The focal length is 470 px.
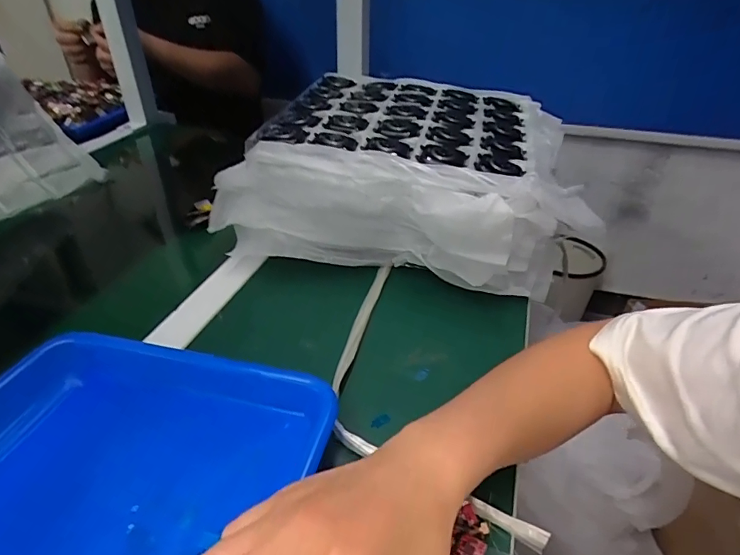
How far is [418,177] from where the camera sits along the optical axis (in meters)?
0.42

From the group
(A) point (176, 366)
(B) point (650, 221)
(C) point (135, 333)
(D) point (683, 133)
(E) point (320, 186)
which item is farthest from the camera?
(C) point (135, 333)

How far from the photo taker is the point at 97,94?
2.823 feet

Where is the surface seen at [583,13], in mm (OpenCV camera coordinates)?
(195, -241, 425)

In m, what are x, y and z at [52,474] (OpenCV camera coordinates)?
(-0.210, 0.130, 0.308)

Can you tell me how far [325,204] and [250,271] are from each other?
4.19 inches

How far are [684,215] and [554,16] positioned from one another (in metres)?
0.82

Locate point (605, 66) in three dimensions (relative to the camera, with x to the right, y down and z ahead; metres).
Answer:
(0.299, -0.268, 0.591)

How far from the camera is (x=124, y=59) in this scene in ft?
2.71

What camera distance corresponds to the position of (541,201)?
0.41 meters

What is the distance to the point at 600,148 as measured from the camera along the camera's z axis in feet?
3.15

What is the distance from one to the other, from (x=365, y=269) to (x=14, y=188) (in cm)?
52.2

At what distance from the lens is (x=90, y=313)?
1493mm

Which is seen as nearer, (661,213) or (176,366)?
(176,366)

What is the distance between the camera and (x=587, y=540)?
59.0 cm

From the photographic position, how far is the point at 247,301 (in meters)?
0.49

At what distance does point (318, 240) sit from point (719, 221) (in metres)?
0.98

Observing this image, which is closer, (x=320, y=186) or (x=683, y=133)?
(x=320, y=186)

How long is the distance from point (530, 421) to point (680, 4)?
46.1 centimetres

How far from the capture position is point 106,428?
1.087ft

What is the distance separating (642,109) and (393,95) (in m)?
0.47

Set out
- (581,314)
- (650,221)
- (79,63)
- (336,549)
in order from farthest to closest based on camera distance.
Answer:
(581,314), (650,221), (79,63), (336,549)

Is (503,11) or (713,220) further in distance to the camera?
(713,220)
